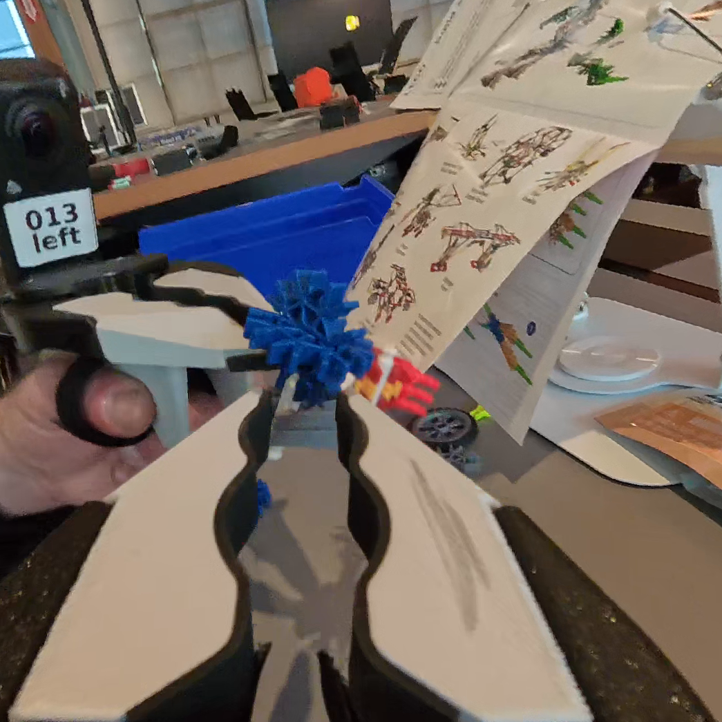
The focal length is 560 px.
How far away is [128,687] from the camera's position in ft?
0.189

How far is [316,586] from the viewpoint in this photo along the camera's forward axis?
267mm

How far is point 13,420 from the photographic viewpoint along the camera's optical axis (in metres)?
0.250

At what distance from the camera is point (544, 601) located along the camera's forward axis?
0.248ft

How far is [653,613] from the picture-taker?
23.0 cm

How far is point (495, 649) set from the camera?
6.7cm

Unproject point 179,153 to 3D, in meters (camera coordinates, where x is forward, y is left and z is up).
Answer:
(0.904, 0.286, 0.304)

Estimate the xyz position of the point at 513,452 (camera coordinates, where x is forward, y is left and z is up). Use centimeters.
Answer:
(34.6, -9.1, -6.1)

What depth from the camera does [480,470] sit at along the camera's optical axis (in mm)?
334

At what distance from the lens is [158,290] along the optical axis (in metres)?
0.226

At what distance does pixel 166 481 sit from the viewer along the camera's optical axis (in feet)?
0.310
